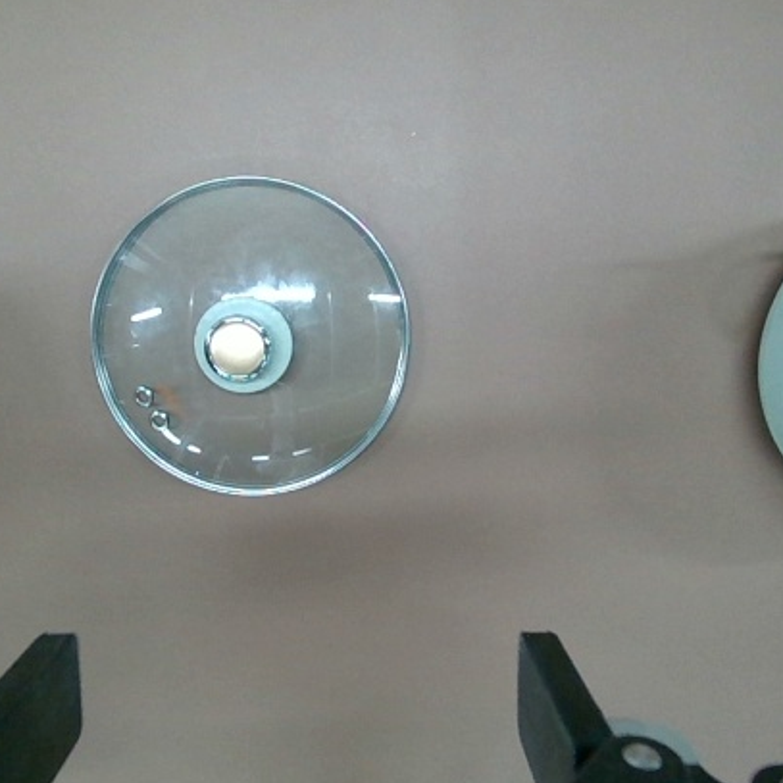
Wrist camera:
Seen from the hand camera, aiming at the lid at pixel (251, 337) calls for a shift up.
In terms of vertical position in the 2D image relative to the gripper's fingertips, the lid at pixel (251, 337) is further up.
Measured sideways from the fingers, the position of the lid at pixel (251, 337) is 5.7 centimetres to the left.
